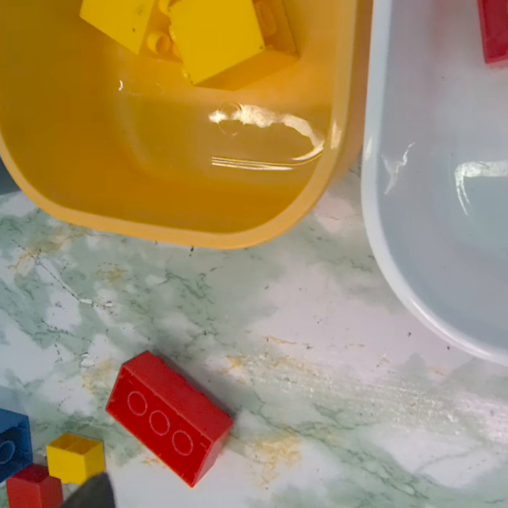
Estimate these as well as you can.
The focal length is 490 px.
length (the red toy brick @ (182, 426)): 7 centimetres
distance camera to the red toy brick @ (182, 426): 25 centimetres
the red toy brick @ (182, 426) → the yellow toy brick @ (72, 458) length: 10 centimetres
